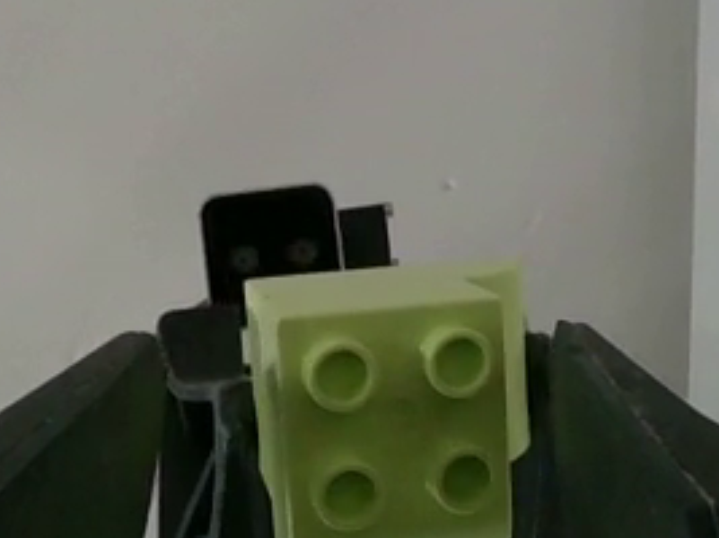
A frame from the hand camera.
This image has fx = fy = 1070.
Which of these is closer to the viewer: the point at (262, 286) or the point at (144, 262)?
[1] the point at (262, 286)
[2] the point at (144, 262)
1
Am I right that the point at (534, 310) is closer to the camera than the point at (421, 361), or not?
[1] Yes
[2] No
2
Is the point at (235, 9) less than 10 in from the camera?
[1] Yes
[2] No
2
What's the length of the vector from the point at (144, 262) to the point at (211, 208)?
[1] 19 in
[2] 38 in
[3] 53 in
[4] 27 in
1
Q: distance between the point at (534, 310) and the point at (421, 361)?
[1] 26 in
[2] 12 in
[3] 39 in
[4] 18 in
1
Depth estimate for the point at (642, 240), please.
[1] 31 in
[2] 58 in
1
